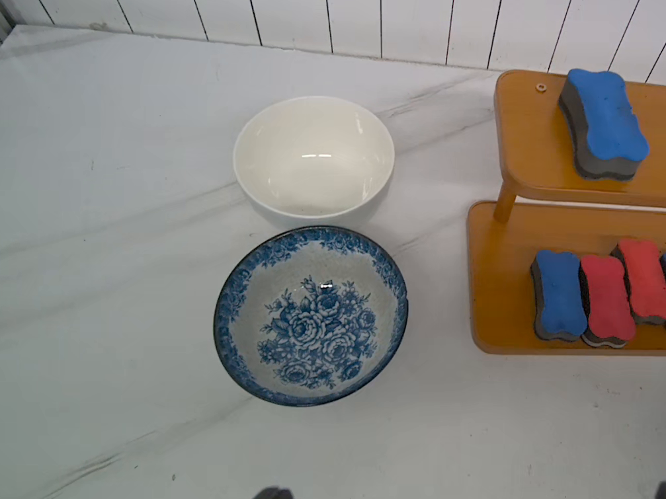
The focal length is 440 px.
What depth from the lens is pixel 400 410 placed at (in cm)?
31.5

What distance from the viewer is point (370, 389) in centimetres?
32.4

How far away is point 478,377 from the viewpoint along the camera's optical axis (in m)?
0.319

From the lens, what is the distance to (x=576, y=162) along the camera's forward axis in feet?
0.755

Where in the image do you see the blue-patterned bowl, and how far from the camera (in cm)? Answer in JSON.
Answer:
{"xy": [311, 314], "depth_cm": 34.8}

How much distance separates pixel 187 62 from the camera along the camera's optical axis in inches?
20.30

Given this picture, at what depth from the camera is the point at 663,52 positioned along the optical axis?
18.16 inches

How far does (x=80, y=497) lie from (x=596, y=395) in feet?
1.120

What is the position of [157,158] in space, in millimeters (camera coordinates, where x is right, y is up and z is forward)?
(-145, 74, 450)

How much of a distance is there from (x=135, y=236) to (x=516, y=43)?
16.97 inches

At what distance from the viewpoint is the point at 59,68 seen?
51.7 cm

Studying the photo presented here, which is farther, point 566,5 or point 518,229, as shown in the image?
point 566,5

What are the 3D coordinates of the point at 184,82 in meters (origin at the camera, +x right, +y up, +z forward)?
(-0.137, 0.155, 0.500)

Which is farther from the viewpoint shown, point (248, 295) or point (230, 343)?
point (248, 295)

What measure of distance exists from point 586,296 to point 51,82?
519 mm

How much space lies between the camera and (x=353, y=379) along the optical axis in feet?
1.009

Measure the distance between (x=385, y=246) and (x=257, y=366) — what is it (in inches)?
5.40

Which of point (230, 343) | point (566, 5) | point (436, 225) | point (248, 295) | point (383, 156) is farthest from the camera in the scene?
point (566, 5)
